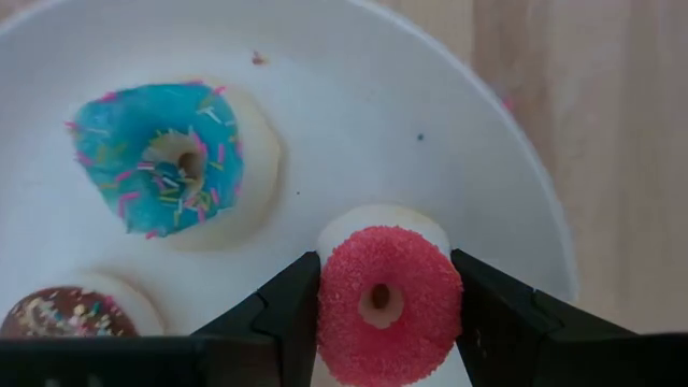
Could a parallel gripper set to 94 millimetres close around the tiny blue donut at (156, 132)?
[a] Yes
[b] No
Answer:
[a] Yes
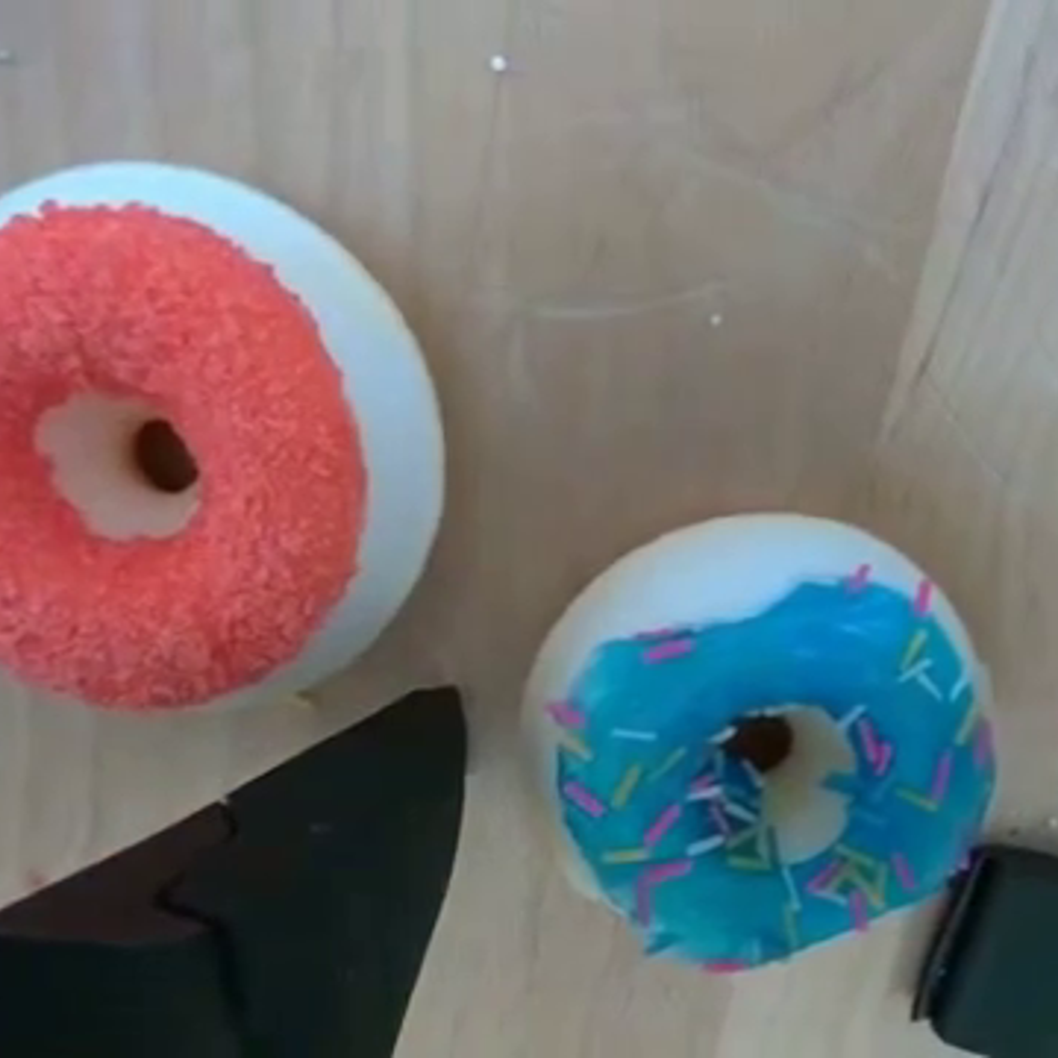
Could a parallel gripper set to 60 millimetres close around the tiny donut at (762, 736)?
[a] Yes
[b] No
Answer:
[a] Yes
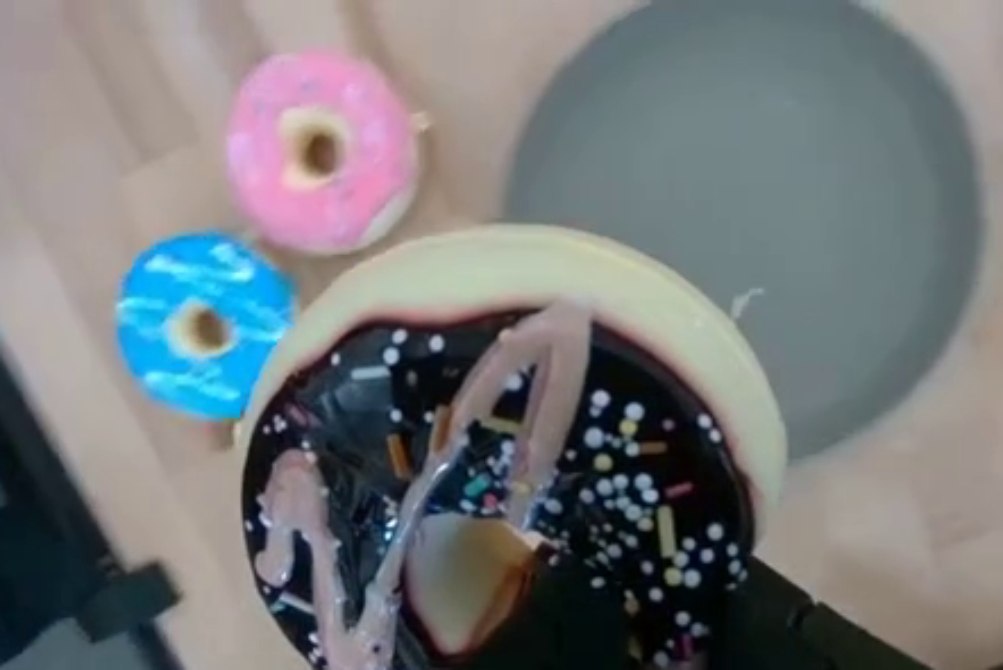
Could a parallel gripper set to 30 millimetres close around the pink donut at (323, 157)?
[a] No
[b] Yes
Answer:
[a] No
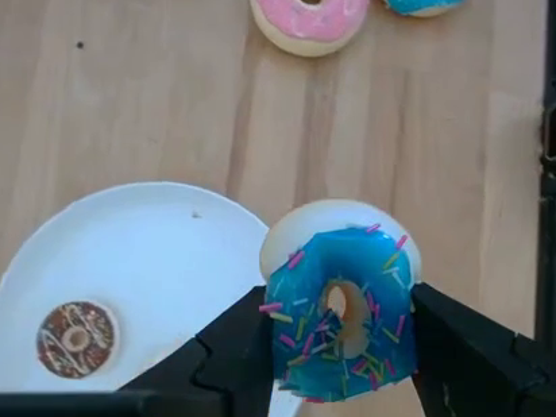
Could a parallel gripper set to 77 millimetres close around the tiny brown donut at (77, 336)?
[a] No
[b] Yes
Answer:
[b] Yes
